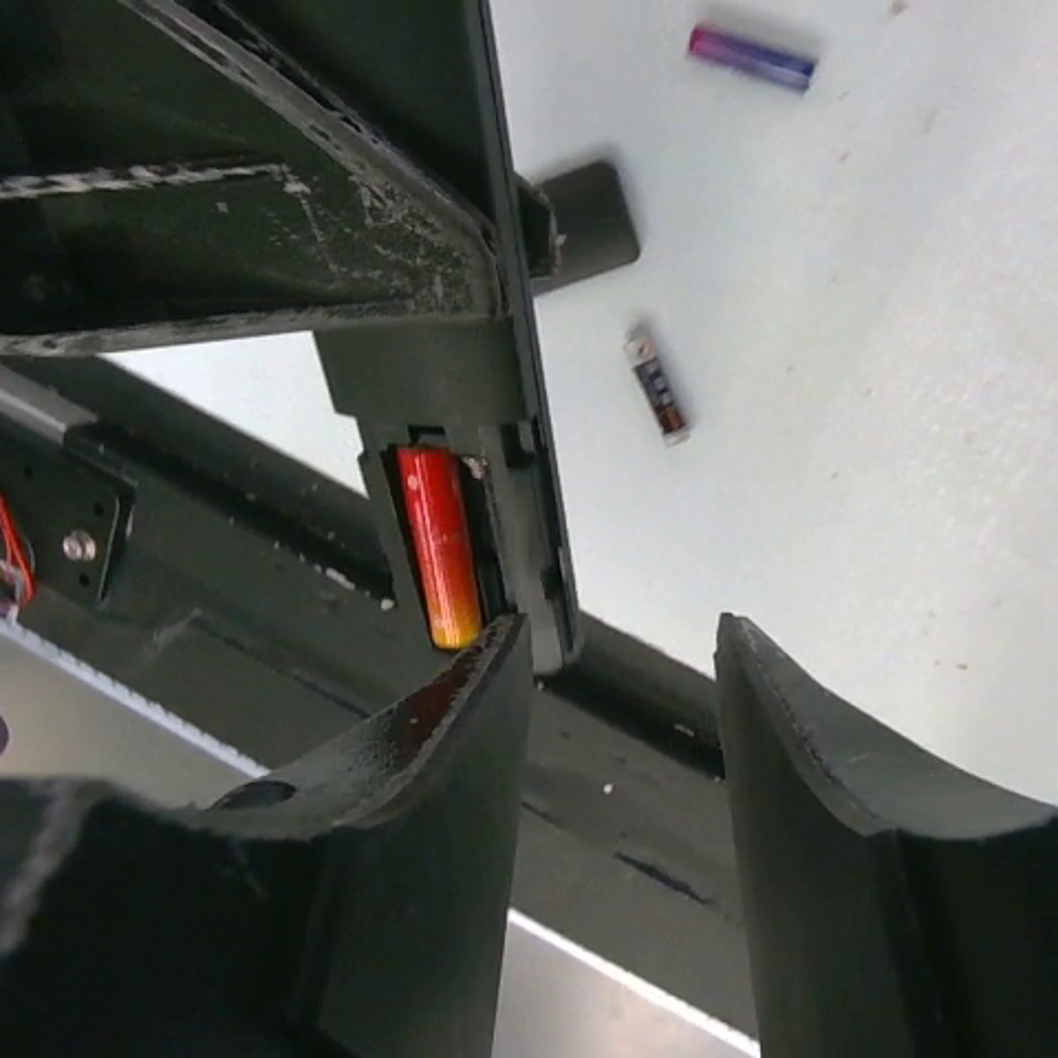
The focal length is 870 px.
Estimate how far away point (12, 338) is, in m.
0.13
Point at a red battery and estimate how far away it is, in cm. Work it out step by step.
Position in the image: (433, 543)
Edges: (412, 551), (470, 541)
Span in the image = √((470 − 412)² + (551 − 541)²) = 59 px
Real span ≈ 1.1 cm
Depth = focal length × real span ÷ span in the image = 870 × 1.1 ÷ 59 = 16.2 cm
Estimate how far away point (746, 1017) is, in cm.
40.8
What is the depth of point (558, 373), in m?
0.34
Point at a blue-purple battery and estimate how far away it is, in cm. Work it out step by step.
Position in the image: (752, 56)
Edges: (689, 37), (813, 79)
Span in the image = √((813 − 689)² + (79 − 37)²) = 131 px
Real span ≈ 4.3 cm
Depth = focal length × real span ÷ span in the image = 870 × 4.3 ÷ 131 = 28.6 cm
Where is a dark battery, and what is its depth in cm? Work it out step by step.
Position in the image: (662, 380)
Edges: (632, 327), (677, 439)
Span in the image = √((677 − 632)² + (439 − 327)²) = 121 px
Real span ≈ 4.6 cm
Depth = focal length × real span ÷ span in the image = 870 × 4.6 ÷ 121 = 33.1 cm
